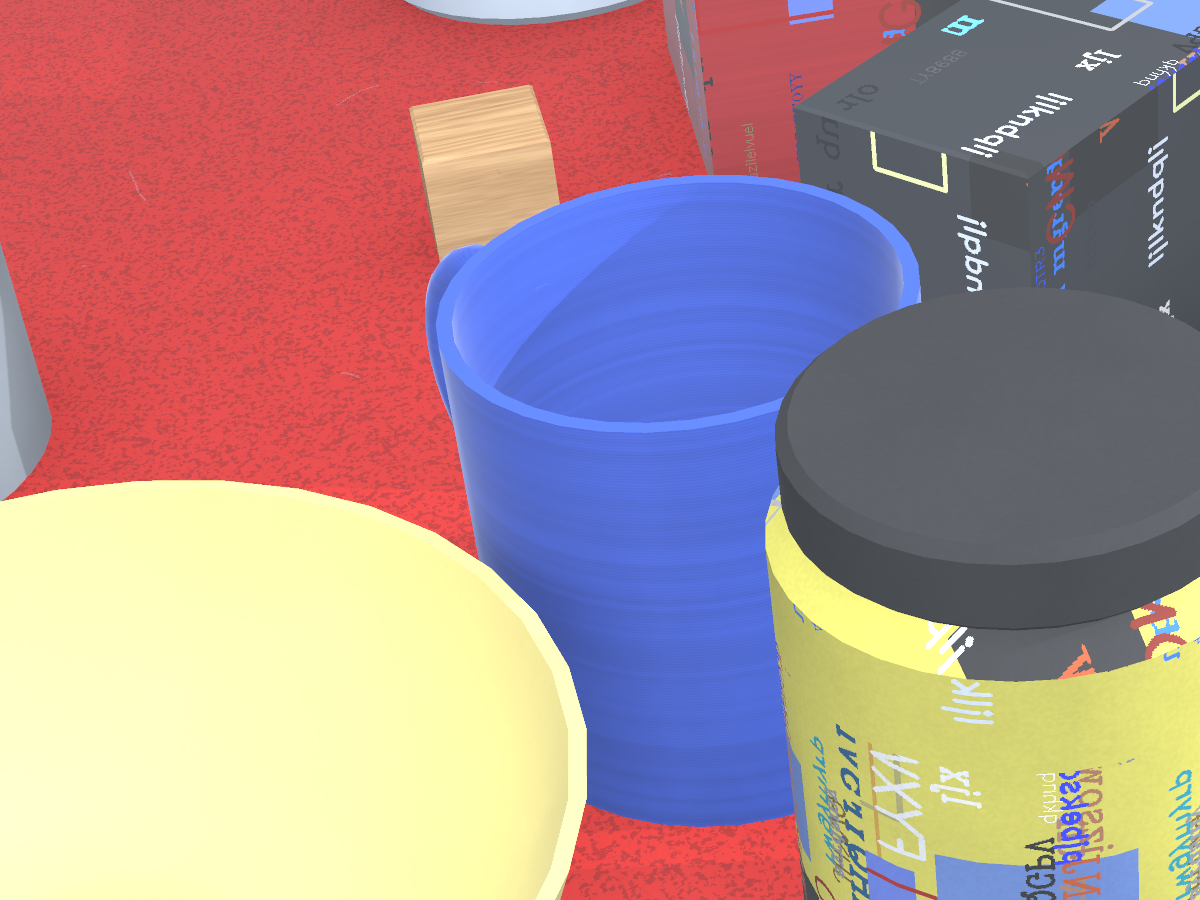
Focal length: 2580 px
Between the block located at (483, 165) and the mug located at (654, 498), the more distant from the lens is the block.
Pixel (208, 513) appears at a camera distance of 507mm.
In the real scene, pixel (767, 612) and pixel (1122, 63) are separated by 173mm, point to point.
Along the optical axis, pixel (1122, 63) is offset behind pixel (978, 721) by 201mm.
